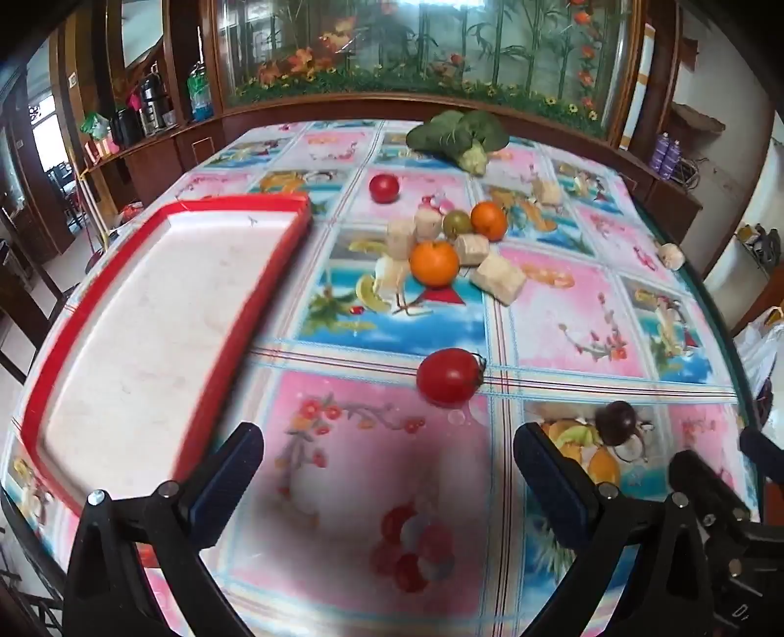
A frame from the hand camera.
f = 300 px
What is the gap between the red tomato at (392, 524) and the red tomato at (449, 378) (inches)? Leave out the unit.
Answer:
2
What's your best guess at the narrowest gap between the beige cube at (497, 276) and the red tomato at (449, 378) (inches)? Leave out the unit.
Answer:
3
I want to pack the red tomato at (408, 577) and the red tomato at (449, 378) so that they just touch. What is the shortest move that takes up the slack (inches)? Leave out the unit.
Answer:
3
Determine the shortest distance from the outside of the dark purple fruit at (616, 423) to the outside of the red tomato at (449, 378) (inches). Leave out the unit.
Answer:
3
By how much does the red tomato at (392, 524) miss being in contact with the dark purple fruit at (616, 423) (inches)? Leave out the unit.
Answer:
5
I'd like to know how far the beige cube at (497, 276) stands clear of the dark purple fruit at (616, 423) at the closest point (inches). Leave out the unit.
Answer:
4
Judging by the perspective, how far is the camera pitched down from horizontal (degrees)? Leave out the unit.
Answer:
50
